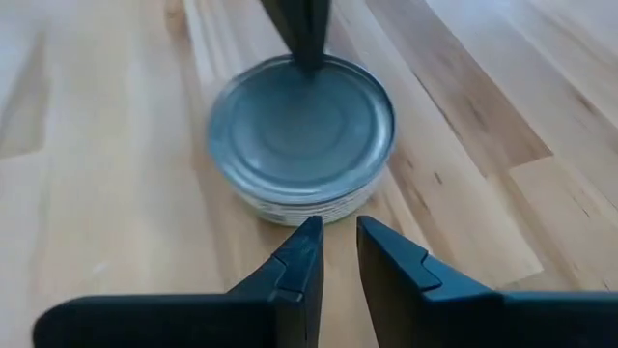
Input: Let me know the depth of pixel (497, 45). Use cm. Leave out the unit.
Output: 20.9
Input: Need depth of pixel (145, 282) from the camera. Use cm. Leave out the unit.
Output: 13.9
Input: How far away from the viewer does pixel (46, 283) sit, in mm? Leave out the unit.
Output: 140
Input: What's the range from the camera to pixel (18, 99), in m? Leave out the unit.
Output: 0.197
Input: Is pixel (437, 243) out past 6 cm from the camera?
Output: yes
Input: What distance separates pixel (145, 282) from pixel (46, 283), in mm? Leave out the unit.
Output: 45
